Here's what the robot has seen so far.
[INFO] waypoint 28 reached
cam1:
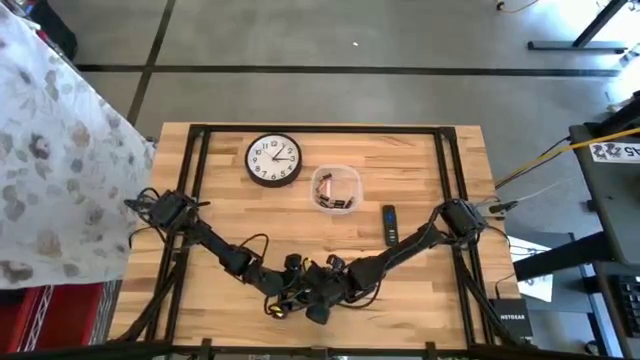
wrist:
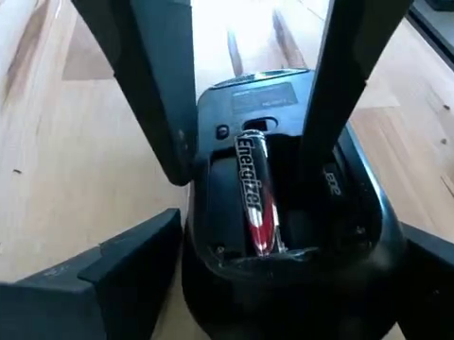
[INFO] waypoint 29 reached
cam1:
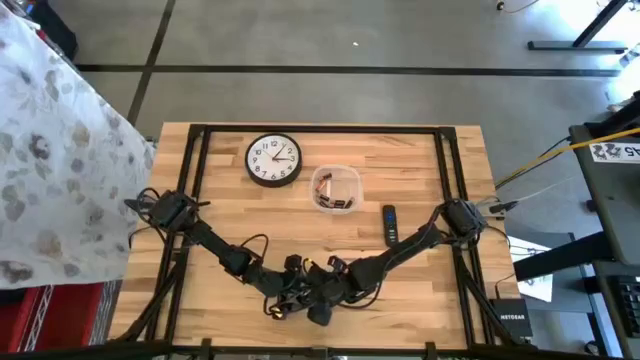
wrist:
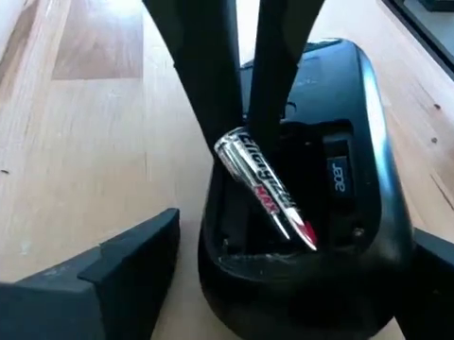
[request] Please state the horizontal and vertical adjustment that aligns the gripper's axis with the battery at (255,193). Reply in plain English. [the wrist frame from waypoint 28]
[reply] Move 0.007 m to the left and 0.022 m up.
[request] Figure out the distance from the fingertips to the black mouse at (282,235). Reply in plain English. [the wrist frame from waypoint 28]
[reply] Close to 0.030 m.
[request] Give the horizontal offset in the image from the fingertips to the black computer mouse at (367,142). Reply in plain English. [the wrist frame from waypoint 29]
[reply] Roughly 0.023 m to the right for the black computer mouse at (367,142).
